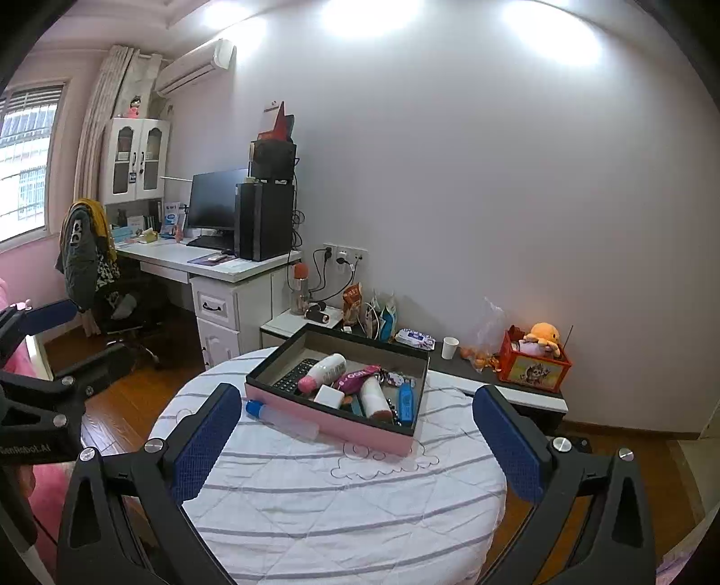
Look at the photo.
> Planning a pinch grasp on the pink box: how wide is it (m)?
Roughly 0.296 metres
